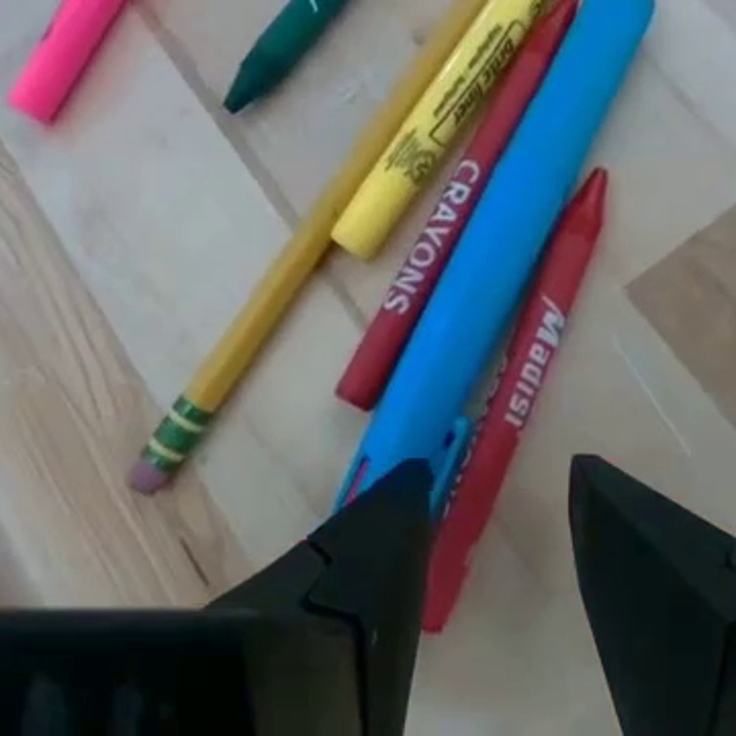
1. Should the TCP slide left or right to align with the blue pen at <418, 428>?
Should be left.
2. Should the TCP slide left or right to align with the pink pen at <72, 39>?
Should be left.
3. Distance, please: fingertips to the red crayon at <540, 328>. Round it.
3 cm away.
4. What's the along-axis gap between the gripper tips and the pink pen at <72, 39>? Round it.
7 cm.
